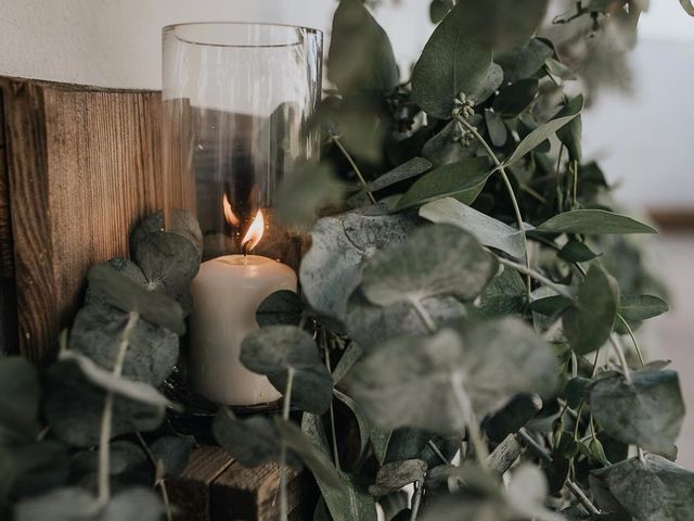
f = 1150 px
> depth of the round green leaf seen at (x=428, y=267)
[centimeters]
57.4
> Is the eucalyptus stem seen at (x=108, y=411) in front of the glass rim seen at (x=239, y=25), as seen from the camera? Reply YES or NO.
YES.
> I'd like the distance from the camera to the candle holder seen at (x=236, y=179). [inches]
29.2
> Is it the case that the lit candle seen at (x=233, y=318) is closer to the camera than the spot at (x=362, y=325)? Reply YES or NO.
NO.
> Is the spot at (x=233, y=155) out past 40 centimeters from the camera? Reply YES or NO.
YES.
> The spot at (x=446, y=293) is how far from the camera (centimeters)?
58.7
